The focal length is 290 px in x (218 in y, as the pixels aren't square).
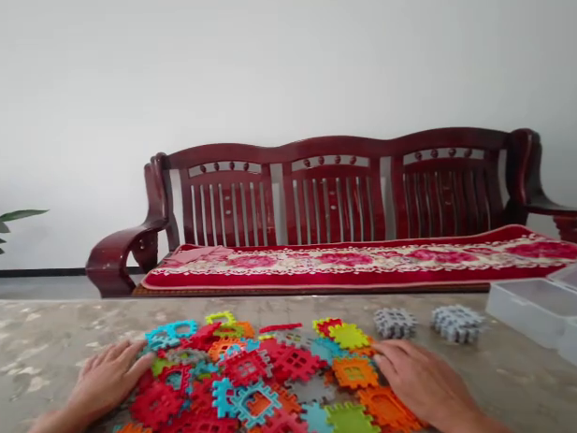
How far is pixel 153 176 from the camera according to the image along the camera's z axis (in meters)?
1.273

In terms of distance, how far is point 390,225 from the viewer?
4.900ft

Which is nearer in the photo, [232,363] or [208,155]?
[232,363]

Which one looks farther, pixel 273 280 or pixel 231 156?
pixel 231 156

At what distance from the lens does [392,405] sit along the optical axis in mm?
383

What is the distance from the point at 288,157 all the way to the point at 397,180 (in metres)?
0.525

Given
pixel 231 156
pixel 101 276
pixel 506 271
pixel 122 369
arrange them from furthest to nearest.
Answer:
pixel 231 156 → pixel 506 271 → pixel 101 276 → pixel 122 369

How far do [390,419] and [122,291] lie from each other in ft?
2.825

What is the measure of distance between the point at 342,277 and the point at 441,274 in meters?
0.302

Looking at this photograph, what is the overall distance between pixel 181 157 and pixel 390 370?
4.450ft

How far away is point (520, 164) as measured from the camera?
1.444 m

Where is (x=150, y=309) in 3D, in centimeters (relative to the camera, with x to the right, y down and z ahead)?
(-29.6, 26.7, 59.1)

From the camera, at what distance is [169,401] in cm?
34.8

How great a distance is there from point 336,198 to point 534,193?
0.836m

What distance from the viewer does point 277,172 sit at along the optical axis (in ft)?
4.676

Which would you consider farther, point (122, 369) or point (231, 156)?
point (231, 156)

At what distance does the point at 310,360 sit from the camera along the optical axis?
40.8 cm

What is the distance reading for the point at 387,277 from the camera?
3.223ft

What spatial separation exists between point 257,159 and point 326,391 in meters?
1.239

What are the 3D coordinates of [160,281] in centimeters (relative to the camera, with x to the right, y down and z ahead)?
(-44.1, 29.5, 95.4)

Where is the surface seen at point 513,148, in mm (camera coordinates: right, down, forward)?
(949, -389, 1449)

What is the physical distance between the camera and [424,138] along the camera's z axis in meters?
1.476

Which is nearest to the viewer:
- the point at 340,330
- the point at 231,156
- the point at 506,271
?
the point at 340,330
